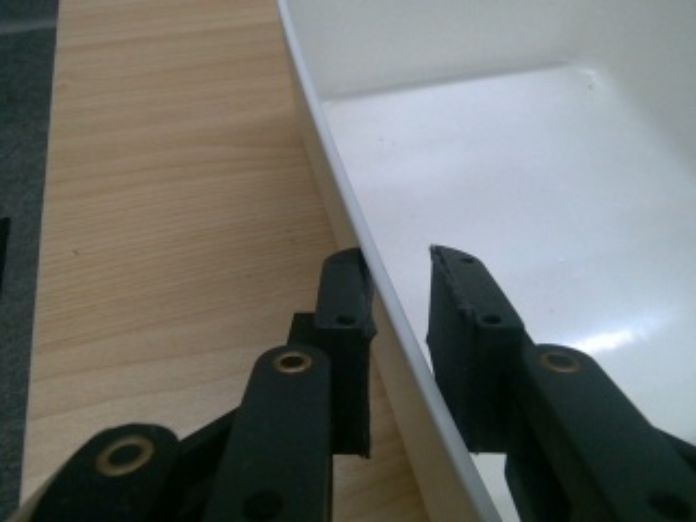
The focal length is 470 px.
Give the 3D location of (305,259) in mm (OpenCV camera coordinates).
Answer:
(-18, -1, 202)

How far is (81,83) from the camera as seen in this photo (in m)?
0.259

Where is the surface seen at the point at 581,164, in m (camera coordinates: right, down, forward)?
(0.117, -0.048, 0.233)

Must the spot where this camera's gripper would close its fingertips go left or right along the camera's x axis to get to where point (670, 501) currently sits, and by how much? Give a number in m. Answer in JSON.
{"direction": "right", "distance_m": 0.021}

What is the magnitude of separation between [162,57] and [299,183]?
12.9 centimetres

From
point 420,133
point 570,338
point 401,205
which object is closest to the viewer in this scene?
point 570,338

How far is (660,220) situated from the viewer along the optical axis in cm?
21.5

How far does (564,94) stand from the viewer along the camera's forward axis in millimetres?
261

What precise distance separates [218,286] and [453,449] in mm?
142

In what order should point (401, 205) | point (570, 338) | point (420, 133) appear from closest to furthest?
point (570, 338)
point (401, 205)
point (420, 133)

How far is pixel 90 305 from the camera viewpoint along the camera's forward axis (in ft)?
0.613

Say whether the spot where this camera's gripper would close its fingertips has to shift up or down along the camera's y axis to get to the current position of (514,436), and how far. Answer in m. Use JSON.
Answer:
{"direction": "down", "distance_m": 0.021}

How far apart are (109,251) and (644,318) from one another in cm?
22.5

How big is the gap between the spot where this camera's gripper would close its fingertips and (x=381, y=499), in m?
0.082

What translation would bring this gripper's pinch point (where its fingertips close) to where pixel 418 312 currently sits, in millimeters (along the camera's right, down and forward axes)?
(17, 14, 74)

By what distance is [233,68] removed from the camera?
0.270 metres

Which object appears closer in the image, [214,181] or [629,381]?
[629,381]

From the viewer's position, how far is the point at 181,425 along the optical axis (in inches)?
6.42

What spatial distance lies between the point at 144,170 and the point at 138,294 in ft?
0.225

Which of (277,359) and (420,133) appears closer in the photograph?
(277,359)

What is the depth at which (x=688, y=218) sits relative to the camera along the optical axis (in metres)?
0.216

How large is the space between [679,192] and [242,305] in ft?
0.691

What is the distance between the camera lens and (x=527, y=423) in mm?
69

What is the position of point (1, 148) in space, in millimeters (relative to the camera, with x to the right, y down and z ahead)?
(-770, -249, 1038)

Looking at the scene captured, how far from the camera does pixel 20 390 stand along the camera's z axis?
76.3cm

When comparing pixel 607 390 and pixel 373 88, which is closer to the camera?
pixel 607 390

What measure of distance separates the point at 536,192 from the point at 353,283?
16.6 cm
